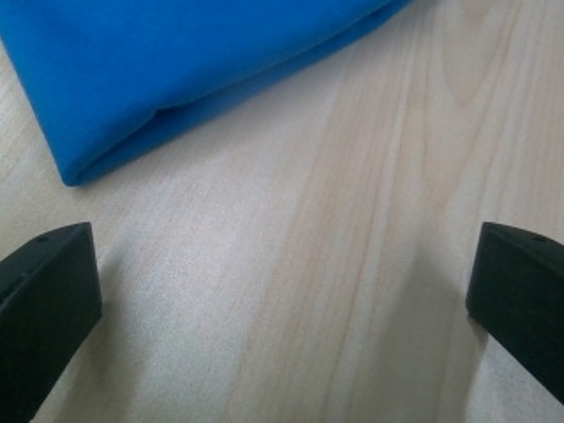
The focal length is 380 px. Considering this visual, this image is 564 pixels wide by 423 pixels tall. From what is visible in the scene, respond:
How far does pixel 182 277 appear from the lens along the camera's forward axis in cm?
9.8

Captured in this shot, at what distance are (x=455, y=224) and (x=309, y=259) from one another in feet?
0.142

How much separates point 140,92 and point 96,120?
14 mm

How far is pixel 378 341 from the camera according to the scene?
0.318 ft

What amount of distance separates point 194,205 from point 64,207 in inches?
1.46

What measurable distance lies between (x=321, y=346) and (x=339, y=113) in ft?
0.237

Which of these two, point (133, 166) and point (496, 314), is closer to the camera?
point (496, 314)

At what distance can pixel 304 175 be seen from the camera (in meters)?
0.115

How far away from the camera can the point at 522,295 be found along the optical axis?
0.251 ft

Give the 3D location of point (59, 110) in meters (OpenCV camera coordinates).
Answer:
(-0.060, -0.027, 0.097)

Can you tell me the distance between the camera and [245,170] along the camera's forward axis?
114 millimetres

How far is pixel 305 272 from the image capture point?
102mm

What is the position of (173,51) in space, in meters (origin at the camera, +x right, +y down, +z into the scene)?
(-0.031, -0.045, 0.105)

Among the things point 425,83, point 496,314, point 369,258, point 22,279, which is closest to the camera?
point 22,279

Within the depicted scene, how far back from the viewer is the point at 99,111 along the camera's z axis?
0.315 ft

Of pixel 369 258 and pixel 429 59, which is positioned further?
pixel 429 59

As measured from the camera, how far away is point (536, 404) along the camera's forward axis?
0.094 metres

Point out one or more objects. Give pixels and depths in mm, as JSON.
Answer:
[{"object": "cloth", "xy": [163, 71], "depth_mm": 102}]
